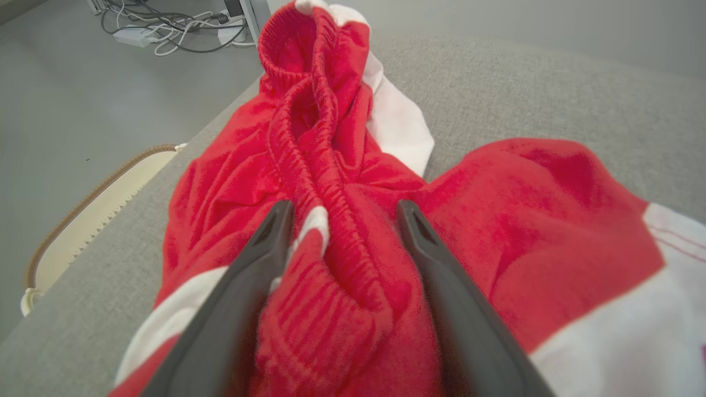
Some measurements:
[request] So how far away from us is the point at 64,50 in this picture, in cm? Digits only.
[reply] 121.2
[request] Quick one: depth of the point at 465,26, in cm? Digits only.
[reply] 46.2
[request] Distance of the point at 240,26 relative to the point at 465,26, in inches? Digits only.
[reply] 35.1
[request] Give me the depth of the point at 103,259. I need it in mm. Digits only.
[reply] 135
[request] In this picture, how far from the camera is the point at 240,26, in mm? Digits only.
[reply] 1001
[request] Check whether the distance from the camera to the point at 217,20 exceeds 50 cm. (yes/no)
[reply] Yes.
